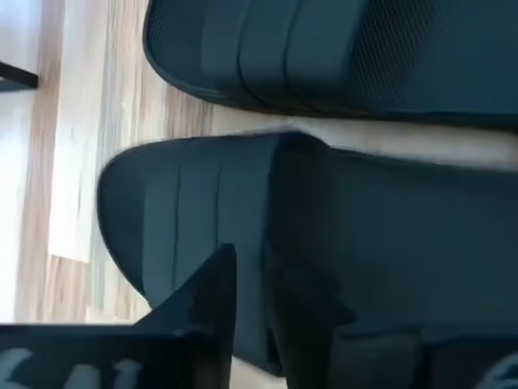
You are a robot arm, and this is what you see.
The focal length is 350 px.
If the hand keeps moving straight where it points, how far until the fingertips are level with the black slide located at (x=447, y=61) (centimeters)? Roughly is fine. 3 cm forward.
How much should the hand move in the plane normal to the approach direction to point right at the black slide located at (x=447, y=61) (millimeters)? It's 68 mm right and 59 mm up in the gripper's frame.
